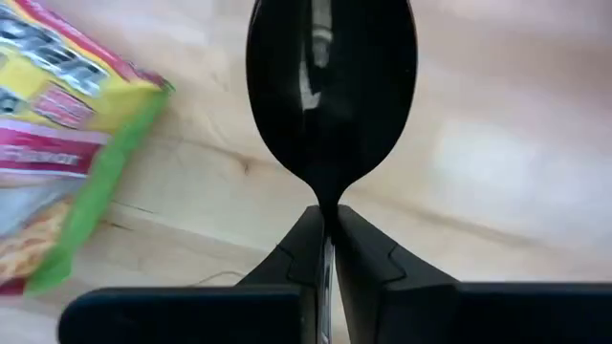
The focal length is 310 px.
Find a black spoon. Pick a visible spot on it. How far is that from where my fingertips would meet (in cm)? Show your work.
Where the fingertips would meet: at (335, 223), depth ≈ 10.9 cm
Black spoon: at (329, 86), depth ≈ 8.5 cm
Ahead = object depth - fingertip depth = 8.5 - 10.9 = -2.4 cm
Right of the fingertips ≈ -0.4 cm
Down from the fingertips ≈ -4.1 cm
Distance = sqrt(ahead^2 + right^2 + down^2) = sqrt((-2.4)^2 + (-0.4)^2 + (-4.1)^2) = 4.8 cm
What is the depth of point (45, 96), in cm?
11.0
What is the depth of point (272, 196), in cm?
15.3
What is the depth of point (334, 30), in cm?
8.1
